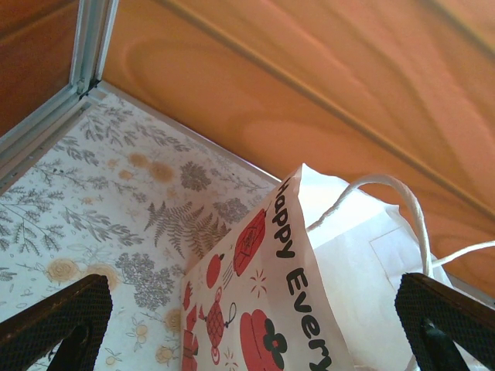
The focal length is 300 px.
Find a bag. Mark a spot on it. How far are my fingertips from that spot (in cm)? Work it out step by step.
Where the fingertips would meet: at (253, 288), depth ≈ 9.6 cm
Bag: at (260, 309), depth ≈ 21.2 cm
Ahead = object depth - fingertip depth = 21.2 - 9.6 = 11.6 cm
Right of the fingertips ≈ 0.7 cm
Down from the fingertips ≈ 5.5 cm
Distance = √(ahead² + right² + down²) = √(11.6² + 0.7² + 5.5²) = 12.9 cm
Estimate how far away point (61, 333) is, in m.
0.073
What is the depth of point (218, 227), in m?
0.490
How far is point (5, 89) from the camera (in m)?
0.386
